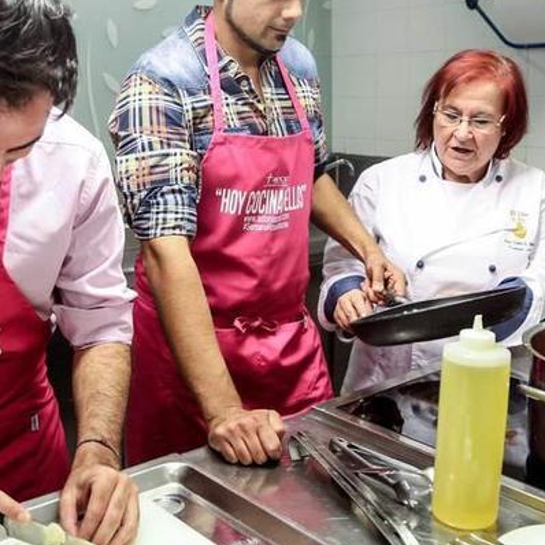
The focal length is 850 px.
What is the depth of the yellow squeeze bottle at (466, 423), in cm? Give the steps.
Opposite edges: (479, 316), (463, 531)
Real span ≈ 22.5 cm
Apparent span = sqrt((479 - 463)^2 + (531 - 316)^2) = 216 px
Depth = focal length * real span / apparent span = 850 * 22.5 / 216 = 88.5 cm
